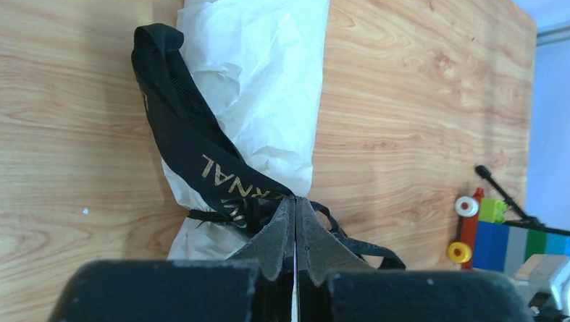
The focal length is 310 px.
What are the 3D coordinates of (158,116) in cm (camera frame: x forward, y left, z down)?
(15.8, 6.2, -2.2)

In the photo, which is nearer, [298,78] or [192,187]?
[192,187]

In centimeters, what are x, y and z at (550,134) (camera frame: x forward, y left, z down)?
(62.7, -55.9, -5.5)

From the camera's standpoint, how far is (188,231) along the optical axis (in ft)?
0.60

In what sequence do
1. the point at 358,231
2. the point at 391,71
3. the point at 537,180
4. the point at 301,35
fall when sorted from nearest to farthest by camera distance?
the point at 301,35 → the point at 358,231 → the point at 391,71 → the point at 537,180

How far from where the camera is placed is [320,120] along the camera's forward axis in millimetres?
275

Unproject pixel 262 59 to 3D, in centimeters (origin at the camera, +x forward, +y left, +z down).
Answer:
(18.9, 1.3, -6.1)

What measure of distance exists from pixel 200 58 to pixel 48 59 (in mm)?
75

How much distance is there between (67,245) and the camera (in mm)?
172

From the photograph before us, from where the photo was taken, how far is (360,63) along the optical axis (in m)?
0.30

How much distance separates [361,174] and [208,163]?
0.627ft

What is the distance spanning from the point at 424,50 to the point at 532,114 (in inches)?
18.57

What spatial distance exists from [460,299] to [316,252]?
5.4cm

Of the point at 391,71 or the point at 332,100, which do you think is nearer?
the point at 332,100

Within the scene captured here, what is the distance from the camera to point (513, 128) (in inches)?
21.78

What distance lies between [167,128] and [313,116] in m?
0.10

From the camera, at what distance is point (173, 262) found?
3.5 centimetres

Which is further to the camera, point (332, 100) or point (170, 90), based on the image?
point (332, 100)

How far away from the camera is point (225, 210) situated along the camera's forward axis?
0.560 ft

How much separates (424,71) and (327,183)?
202 mm

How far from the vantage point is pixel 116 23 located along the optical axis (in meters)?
0.18

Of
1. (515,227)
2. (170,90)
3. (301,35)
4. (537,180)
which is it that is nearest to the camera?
(170,90)

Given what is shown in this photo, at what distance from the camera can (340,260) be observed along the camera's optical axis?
7.7 centimetres
